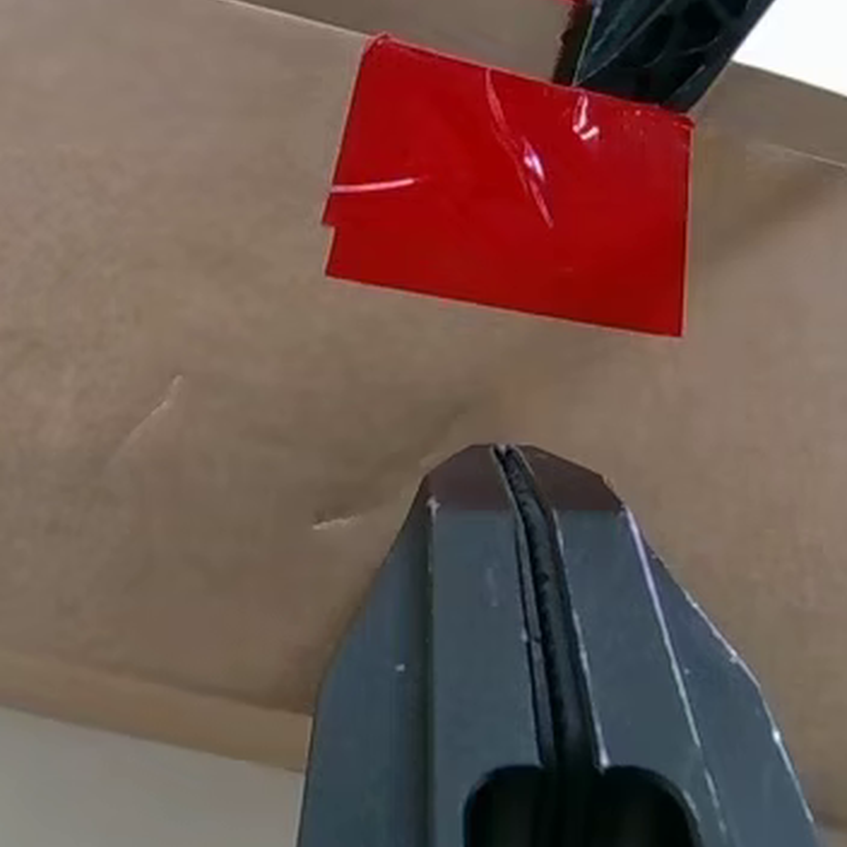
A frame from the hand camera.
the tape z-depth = 118mm
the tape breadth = 45mm
